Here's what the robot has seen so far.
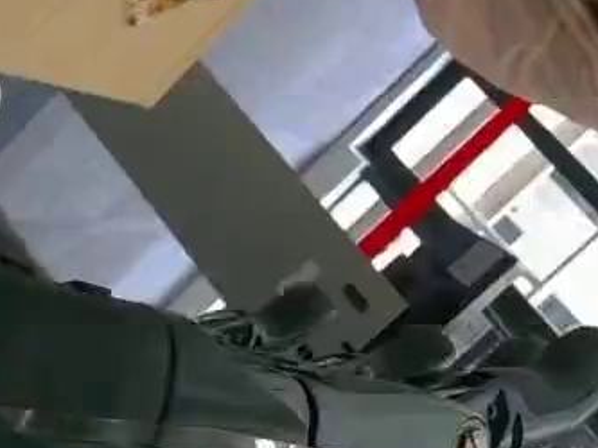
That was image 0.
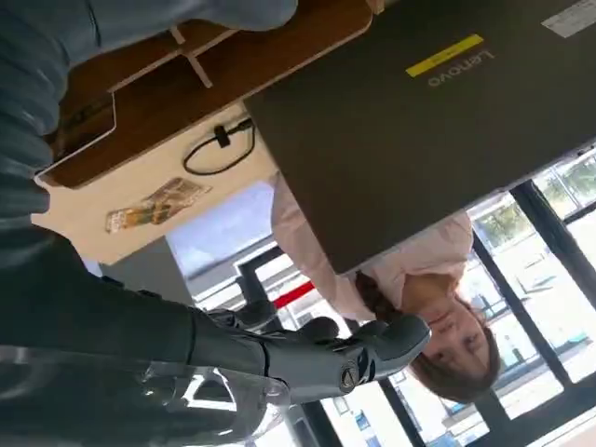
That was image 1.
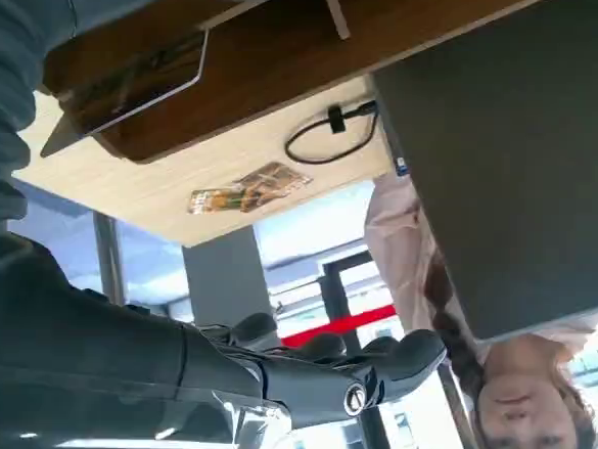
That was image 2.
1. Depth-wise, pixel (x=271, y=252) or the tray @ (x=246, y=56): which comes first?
tray @ (x=246, y=56)
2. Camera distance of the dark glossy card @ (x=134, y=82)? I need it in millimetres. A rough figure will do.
141
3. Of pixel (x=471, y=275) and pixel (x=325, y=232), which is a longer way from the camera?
pixel (x=325, y=232)
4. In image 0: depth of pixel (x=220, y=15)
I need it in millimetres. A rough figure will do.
618
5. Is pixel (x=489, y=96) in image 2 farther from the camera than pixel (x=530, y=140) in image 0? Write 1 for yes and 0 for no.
0
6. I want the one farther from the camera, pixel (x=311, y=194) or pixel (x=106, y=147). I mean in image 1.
pixel (x=311, y=194)
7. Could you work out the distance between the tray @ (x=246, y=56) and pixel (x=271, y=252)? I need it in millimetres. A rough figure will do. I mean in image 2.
2962
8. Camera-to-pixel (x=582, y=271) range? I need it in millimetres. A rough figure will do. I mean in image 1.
2943
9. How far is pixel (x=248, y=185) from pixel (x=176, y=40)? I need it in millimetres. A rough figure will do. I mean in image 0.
562
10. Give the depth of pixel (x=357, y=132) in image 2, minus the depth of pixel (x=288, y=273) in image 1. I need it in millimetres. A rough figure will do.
-3168
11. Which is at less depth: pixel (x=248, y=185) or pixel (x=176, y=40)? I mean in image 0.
pixel (x=176, y=40)
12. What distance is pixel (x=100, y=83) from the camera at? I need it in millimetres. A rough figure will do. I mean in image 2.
154
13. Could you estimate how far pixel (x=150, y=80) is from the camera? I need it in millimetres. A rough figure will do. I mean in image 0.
635
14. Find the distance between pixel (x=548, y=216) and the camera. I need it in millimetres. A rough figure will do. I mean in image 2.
219
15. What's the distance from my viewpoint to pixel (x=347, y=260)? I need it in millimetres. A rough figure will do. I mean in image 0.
1106
